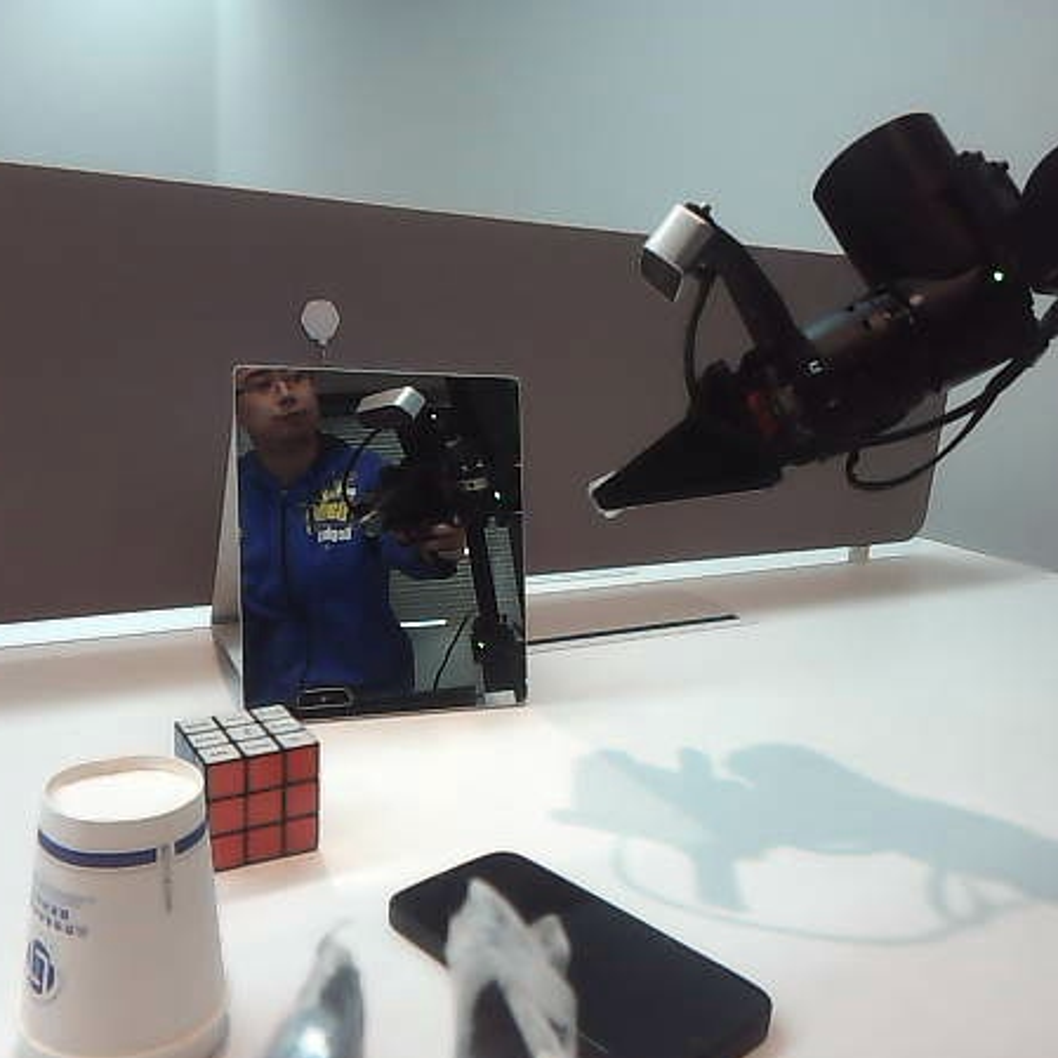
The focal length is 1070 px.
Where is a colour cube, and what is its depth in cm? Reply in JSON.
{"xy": [255, 755], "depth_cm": 50.9}
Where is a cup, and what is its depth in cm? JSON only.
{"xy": [126, 990], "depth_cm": 35.6}
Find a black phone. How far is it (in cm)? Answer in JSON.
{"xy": [670, 1019], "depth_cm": 41.2}
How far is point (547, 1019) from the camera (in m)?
0.411
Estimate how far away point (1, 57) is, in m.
3.432
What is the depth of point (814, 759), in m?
0.688
